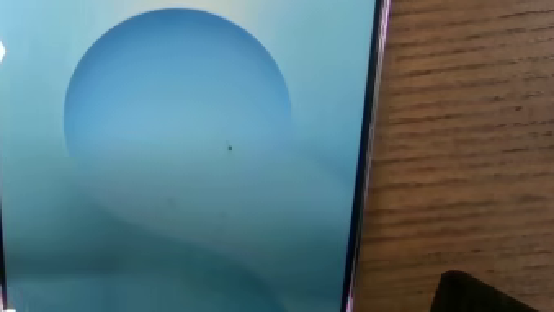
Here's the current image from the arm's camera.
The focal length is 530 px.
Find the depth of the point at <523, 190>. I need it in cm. 12.0 centimeters.
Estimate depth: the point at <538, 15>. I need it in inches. 4.3 inches.
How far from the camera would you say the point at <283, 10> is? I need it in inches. 3.6 inches.
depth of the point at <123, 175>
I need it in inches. 3.8 inches.
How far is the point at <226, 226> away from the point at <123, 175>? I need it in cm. 2.2 centimeters.
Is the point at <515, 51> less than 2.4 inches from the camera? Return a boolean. False
